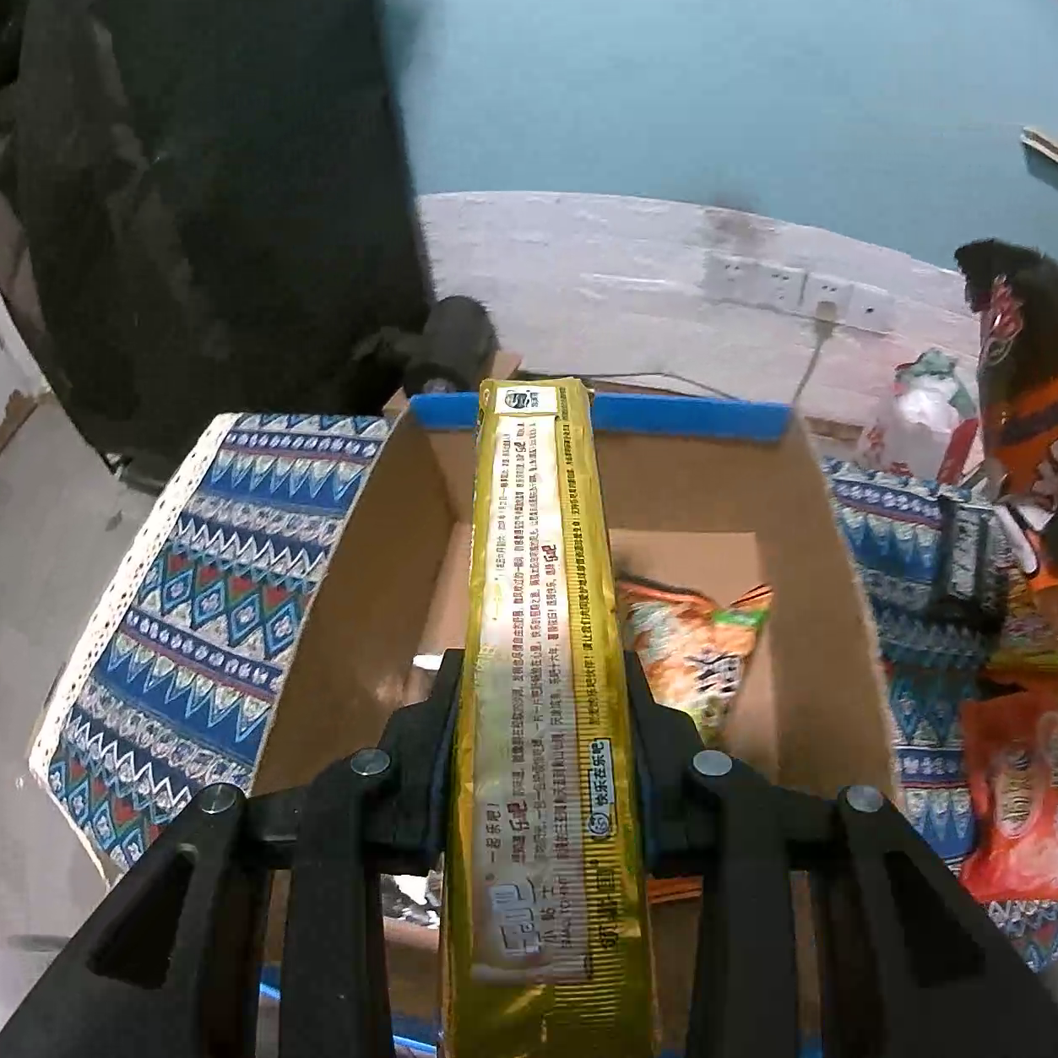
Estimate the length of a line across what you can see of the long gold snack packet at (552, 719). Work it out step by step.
Real size ~ 3.1 cm
Edge pixels: (456, 721), (630, 718)
Size in pixels = sqrt((630 - 456)**2 + (721 - 718)**2) = 174 px
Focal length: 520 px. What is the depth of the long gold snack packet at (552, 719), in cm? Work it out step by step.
Depth = focal length * real size / size in pixels = 520 * 3.1 / 174 = 9.3 cm
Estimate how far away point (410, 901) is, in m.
0.195
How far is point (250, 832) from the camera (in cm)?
6.3
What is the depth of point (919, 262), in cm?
58.9
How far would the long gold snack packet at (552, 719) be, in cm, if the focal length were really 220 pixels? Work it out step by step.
Depth = focal length * real size / size in pixels = 220 * 3.1 / 174 = 3.9 cm
